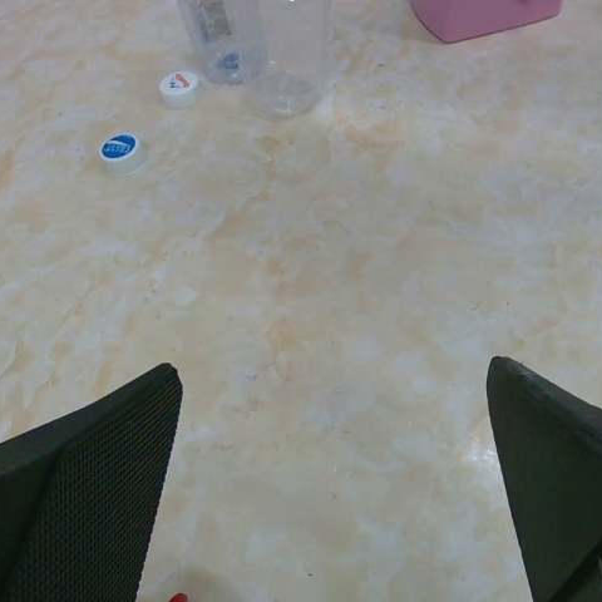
how far ahead of the gripper tips is the white cap @ x=121, y=153 along its axis
(Unit: m)
0.241 m

Say whether the arm needs to shift left or right to align with the white cap @ x=121, y=153.
left

Say how far the tool tip is from the bottle @ x=280, y=25. (Unit: m)
0.292 m

